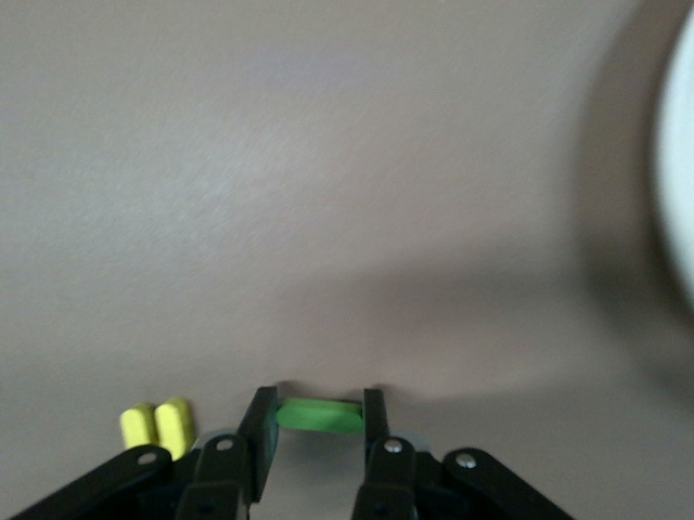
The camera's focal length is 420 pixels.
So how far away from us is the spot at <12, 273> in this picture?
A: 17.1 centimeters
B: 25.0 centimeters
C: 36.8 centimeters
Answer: A
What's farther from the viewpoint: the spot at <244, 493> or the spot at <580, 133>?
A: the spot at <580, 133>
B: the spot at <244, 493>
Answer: A
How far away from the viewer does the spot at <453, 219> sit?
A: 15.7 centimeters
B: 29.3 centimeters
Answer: A
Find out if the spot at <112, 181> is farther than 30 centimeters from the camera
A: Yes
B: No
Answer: B
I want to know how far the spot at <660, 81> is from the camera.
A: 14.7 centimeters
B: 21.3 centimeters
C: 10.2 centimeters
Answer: A
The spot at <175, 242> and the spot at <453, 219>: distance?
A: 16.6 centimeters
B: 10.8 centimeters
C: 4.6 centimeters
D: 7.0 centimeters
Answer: B
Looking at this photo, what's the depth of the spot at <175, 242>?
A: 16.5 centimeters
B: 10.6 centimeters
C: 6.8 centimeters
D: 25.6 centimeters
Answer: A
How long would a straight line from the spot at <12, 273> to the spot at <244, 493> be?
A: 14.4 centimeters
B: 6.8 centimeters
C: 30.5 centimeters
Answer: A
